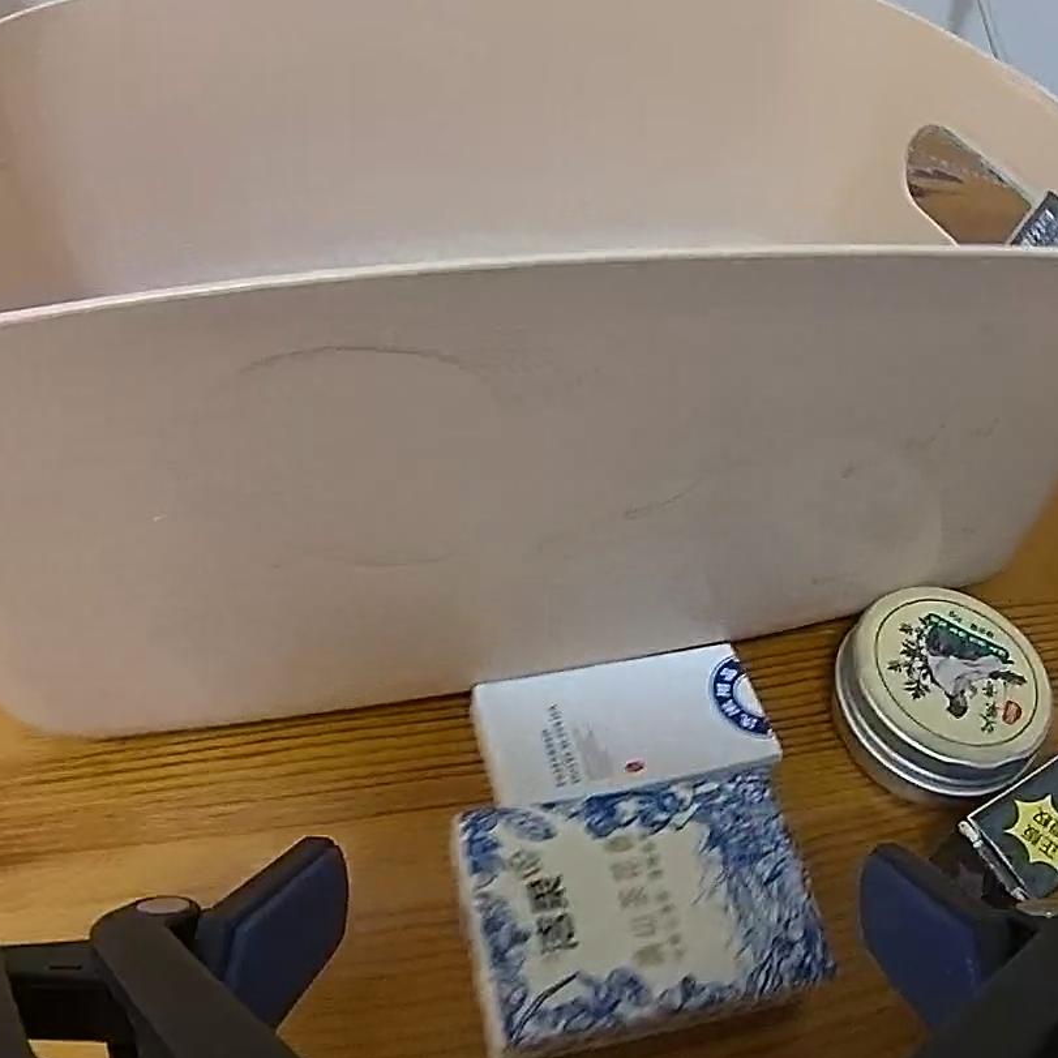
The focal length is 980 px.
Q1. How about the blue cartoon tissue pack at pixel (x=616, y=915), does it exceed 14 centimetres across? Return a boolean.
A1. false

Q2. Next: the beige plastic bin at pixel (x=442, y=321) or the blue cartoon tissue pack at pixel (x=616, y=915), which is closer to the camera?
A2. It looks like the beige plastic bin is nearer.

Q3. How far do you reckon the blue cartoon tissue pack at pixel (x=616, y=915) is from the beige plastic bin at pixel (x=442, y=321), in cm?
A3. Around 10.5 centimetres.

